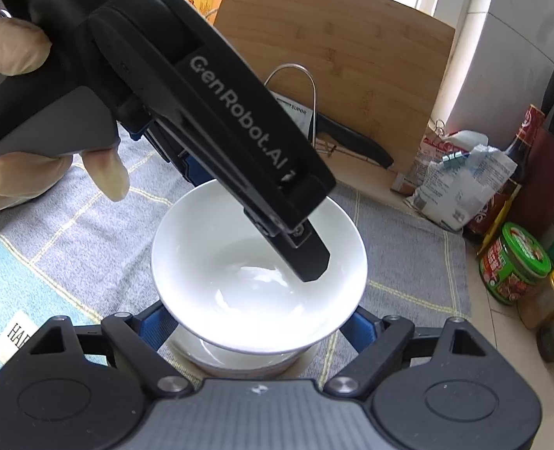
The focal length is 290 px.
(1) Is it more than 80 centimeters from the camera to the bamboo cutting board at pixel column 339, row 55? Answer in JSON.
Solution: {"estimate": false}
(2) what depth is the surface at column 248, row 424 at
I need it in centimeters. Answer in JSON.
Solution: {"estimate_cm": 4.3}
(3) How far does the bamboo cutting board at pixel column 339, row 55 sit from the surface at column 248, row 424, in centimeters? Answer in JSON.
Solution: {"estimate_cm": 43.5}
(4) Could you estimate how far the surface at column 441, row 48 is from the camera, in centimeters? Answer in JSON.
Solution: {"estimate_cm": 31.9}
